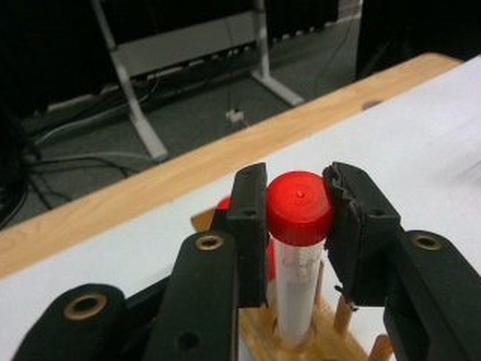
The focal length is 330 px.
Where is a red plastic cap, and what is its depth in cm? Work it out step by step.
Location: (299, 206)
Endpoints: (299, 172), (299, 245)
Apparent size = 245 - 172 = 73 px
Physical size ≈ 2.0 cm
Depth = focal length × physical size / apparent size = 330 × 2.0 / 73 = 9.0 cm
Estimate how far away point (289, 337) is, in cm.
15.7
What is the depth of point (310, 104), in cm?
54.1
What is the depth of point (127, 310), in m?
0.061
